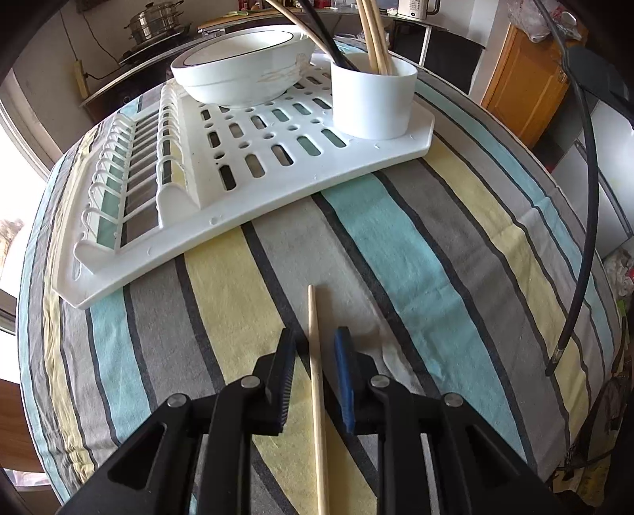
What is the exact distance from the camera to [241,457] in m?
0.046

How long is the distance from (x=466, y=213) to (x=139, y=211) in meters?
0.261

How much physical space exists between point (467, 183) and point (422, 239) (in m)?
0.087

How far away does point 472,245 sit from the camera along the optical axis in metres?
0.147

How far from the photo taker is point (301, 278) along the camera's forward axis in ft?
0.461

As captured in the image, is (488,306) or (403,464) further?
(488,306)

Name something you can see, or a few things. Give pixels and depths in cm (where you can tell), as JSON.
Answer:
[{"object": "thin black stick", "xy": [587, 238]}, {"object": "white holder cup", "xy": [373, 103], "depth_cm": 14.1}, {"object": "light wooden chopstick", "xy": [315, 357], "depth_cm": 12.1}, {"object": "white bowl", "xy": [242, 67], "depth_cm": 14.2}, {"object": "striped tablecloth", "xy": [416, 277], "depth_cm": 13.9}, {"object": "white drying rack", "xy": [277, 190], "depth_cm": 15.0}]

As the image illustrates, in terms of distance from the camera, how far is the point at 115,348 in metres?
0.123

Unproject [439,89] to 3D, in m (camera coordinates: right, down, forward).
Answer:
(0.186, -0.270, 0.248)

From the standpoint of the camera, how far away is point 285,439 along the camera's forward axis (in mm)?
106

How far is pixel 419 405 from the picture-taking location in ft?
0.216

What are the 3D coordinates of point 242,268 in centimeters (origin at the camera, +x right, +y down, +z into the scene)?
(-4.3, -0.3, 14.4)

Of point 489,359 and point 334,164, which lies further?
point 334,164

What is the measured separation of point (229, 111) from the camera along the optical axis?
0.210 m

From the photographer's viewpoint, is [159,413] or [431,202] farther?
[431,202]

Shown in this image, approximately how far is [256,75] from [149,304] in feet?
0.660

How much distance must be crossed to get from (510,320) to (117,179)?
0.353 m

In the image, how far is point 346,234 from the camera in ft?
0.494
